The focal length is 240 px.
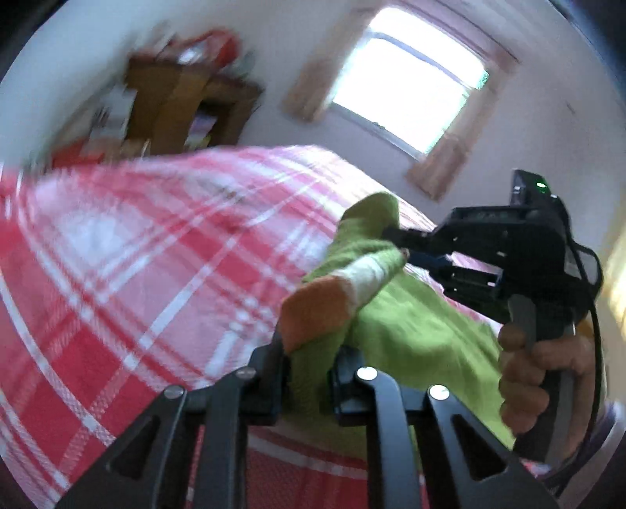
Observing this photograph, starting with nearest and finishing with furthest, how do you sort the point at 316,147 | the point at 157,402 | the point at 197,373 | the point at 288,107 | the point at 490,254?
1. the point at 157,402
2. the point at 197,373
3. the point at 490,254
4. the point at 316,147
5. the point at 288,107

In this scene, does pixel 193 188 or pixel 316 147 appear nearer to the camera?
pixel 193 188

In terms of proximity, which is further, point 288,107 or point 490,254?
point 288,107

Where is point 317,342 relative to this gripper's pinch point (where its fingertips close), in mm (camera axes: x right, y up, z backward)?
(5, 5, 41)

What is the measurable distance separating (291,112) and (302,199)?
1834 mm

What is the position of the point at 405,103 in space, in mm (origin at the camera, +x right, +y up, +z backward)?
(886, 1449, -1629)

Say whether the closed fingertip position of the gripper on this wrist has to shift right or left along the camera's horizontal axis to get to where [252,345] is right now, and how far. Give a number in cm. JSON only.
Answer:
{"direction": "left", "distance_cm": 3.2}

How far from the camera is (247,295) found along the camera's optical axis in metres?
0.164

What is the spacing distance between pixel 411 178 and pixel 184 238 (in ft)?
6.847

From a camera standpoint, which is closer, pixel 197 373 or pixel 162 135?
pixel 197 373

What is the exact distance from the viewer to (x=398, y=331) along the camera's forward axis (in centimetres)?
17.4

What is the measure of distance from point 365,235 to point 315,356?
132 mm

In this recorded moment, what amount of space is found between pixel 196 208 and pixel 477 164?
7.639 feet

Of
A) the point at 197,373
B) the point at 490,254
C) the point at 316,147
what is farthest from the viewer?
the point at 316,147

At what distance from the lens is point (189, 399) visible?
0.222 ft

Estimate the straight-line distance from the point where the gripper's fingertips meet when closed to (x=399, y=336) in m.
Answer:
0.084

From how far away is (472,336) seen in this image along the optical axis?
0.903 feet

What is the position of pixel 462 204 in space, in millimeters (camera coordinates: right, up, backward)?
(1440, 572, -1805)

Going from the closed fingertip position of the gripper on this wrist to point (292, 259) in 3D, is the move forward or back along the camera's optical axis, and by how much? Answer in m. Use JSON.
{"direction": "forward", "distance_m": 0.097}

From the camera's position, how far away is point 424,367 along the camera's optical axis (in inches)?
6.35

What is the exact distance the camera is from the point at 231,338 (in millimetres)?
132

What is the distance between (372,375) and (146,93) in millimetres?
1665

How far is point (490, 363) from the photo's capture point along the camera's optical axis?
0.233 meters

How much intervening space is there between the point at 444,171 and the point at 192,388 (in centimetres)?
218.0

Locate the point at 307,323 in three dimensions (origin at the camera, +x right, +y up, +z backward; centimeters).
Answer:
(0.1, -2.2, -8.9)

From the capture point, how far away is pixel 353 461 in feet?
0.352

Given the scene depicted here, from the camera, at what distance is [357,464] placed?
0.107 metres
